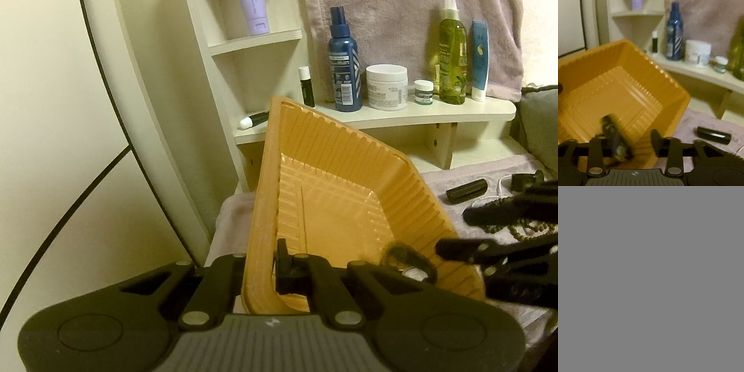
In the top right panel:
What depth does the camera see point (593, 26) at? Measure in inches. 17.4 inches
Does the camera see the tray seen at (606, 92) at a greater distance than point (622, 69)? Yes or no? no
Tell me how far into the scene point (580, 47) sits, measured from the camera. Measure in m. 0.481 meters
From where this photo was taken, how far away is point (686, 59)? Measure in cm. 30.6 centimeters
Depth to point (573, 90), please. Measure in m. 0.216 meters
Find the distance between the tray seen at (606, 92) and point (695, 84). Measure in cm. 25.3 centimeters
